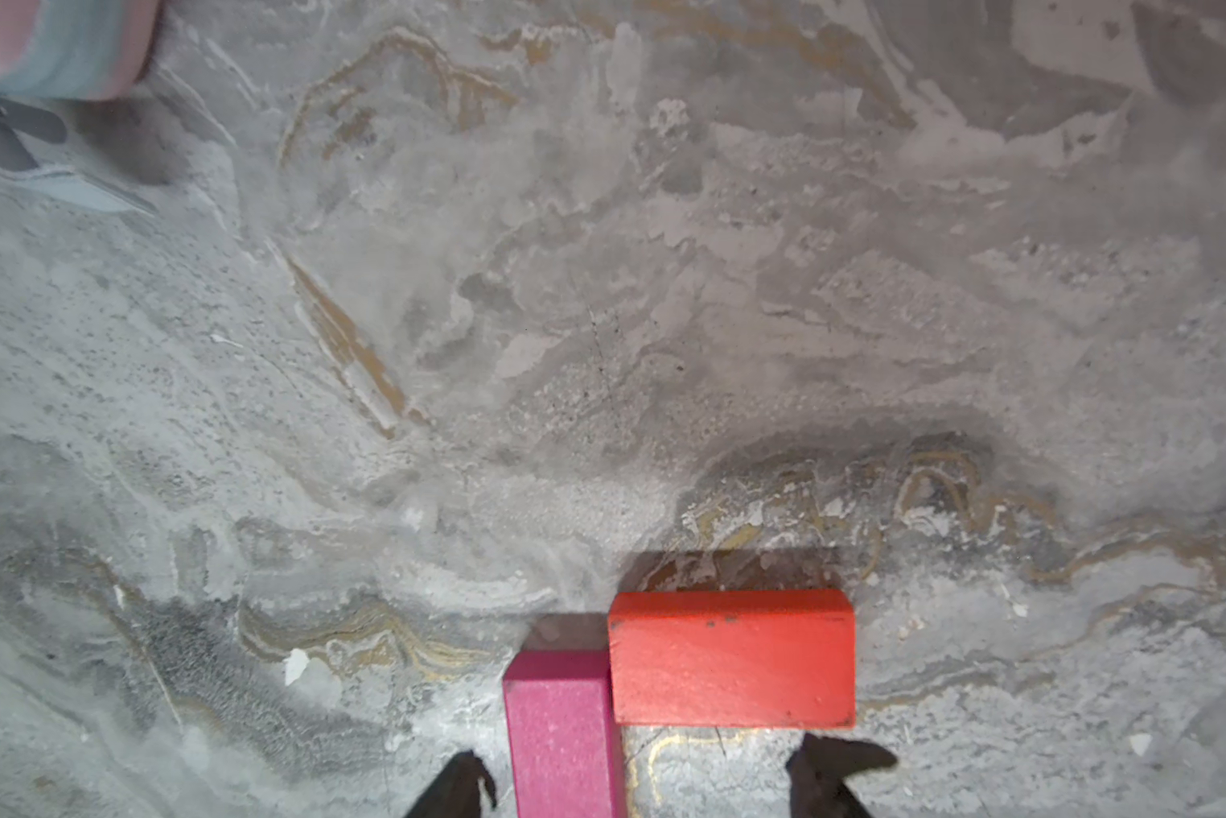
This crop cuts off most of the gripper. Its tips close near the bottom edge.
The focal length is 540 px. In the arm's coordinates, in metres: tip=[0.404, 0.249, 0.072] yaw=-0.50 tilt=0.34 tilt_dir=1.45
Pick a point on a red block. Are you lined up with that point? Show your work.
Red block: pixel (721, 658)
Going straight down, the gripper lands at: (664, 667)
Error right in the image ≈ 0.014 m
Error up in the image ≈ 0.003 m
Image right, in the arm's axes = (cos(yaw), sin(yaw)) = (cos(-0.50), sin(-0.50)) = (0.878, -0.479)
Image up, in the arm's axes = (-sin(yaw), cos(yaw)) = (0.479, 0.878)
Move = error right × image right + error up × image up = 0.014 × (0.878, -0.479) + 0.003 × (0.479, 0.878) = (0.014, -0.004) m
Target = tip + move = (0.404, 0.249) + (0.014, -0.004) = (0.418, 0.245) m
Length of the move = √(0.014² + (-0.004)²) = 0.015 m
Lined up (within 0.02 m)? 0.015 < 0.02, so yes
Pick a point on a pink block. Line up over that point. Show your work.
Pink block: pixel (565, 742)
Going straight down, the gripper lands at: (664, 667)
Error right in the image ≈ -0.026 m
Error up in the image ≈ -0.021 m
Image right, in the arm's axes = (cos(yaw), sin(yaw)) = (cos(-0.50), sin(-0.50)) = (0.878, -0.479)
Image up, in the arm's axes = (-sin(yaw), cos(yaw)) = (0.479, 0.878)
Move = error right × image right + error up × image up = -0.026 × (0.878, -0.479) + (-0.021) × (0.479, 0.878) = (-0.033, -0.006) m
Target = tip + move = (0.404, 0.249) + (-0.033, -0.006) = (0.371, 0.243) m
Length of the move = √((-0.033)² + (-0.006)²) = 0.034 m
Lined up to begin with (within 0.02 m)? 0.034 ≥ 0.02, so no
